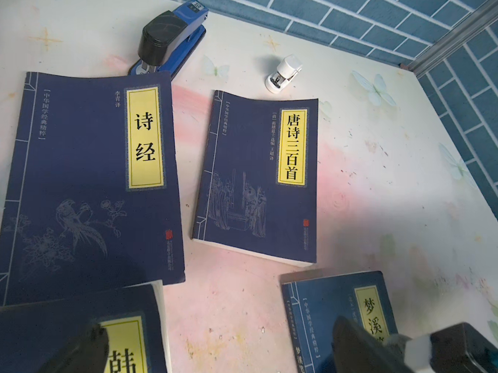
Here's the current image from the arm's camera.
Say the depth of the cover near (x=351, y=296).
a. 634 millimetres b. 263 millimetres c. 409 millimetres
b
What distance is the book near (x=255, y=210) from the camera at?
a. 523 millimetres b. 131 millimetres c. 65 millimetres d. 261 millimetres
d
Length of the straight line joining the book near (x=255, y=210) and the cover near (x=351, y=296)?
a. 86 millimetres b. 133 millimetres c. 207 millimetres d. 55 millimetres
b
